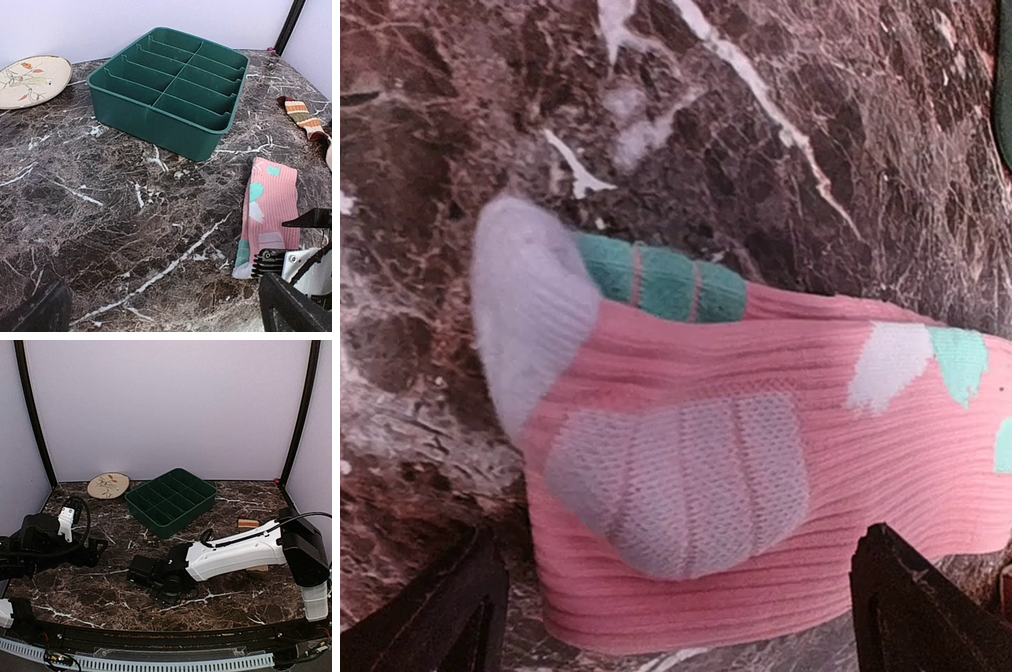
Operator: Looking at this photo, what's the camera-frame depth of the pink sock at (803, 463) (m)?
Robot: 0.100 m.
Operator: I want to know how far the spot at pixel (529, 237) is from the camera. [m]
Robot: Roughly 0.063 m.
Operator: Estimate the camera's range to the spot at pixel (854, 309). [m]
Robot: Close to 0.118 m.
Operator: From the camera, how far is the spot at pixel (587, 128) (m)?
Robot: Maybe 0.089 m.
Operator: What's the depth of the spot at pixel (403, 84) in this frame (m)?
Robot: Looks like 0.071 m.
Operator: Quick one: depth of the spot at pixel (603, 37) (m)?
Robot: Somewhere near 0.086 m.
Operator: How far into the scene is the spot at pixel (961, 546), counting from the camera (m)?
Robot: The camera is 0.144 m from the spot at pixel (961, 546).
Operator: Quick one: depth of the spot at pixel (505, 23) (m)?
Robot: Somewhere near 0.077 m.
